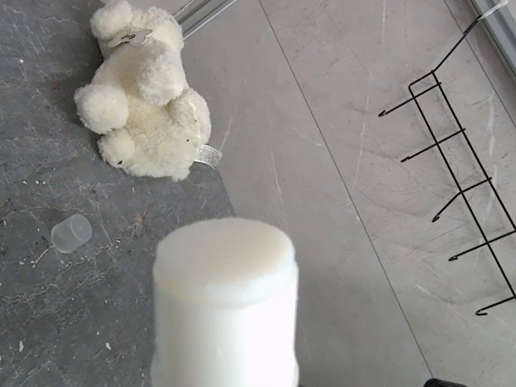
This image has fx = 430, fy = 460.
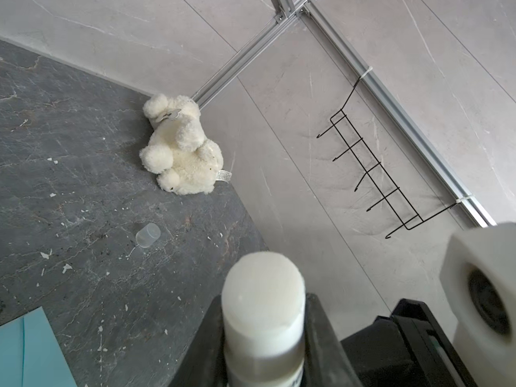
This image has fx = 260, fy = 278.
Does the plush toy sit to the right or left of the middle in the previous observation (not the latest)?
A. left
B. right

A

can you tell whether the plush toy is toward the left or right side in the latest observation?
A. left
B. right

A

